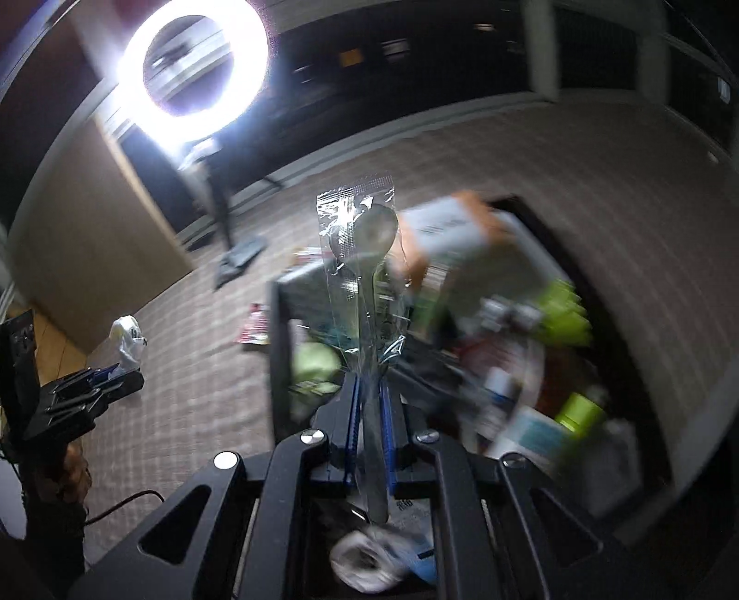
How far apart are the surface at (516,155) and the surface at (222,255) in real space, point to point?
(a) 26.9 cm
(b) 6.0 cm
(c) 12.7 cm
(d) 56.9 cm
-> d
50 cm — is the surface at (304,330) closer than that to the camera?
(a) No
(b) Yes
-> b
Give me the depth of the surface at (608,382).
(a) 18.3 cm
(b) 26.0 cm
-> a
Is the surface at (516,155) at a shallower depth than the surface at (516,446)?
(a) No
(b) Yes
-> a
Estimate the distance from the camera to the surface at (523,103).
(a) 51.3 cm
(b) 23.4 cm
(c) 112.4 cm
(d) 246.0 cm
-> a
